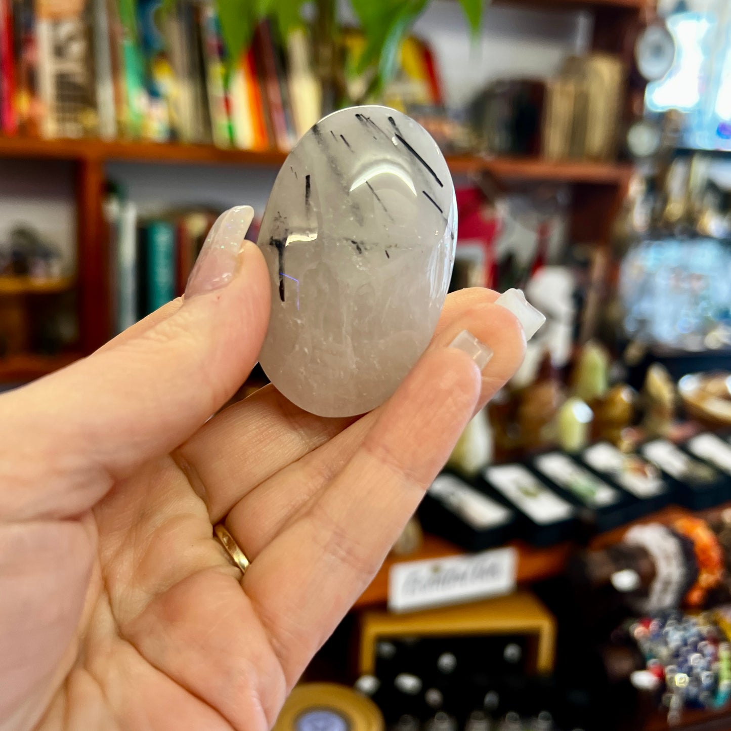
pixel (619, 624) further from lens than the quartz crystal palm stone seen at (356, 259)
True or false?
True

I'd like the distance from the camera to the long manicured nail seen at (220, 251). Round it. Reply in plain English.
The estimated depth of the long manicured nail seen at (220, 251) from the camera is 20 cm.

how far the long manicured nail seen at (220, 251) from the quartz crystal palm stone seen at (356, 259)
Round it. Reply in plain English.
The distance separating the long manicured nail seen at (220, 251) and the quartz crystal palm stone seen at (356, 259) is roughly 3 cm.

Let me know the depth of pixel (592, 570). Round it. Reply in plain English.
The camera depth at pixel (592, 570) is 30 cm.

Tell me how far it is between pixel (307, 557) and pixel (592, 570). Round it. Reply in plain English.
A straight line from pixel (307, 557) to pixel (592, 570) would be 12 cm long.

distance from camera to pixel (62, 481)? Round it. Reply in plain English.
From where the picture was taken, pixel (62, 481) is about 19 cm away.

